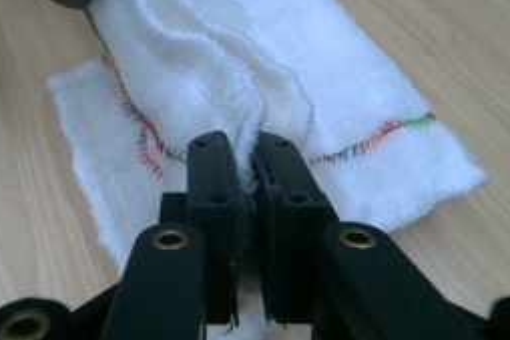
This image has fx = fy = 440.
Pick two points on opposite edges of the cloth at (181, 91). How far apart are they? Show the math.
Physical size: about 14.1 cm
Endpoints: (58, 109), (392, 61)
Size in pixels = sqrt((392 - 58)^2 + (109 - 61)^2) = 337 px
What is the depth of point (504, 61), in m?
0.221
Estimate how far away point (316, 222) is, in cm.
7.3
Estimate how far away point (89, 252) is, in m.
0.160
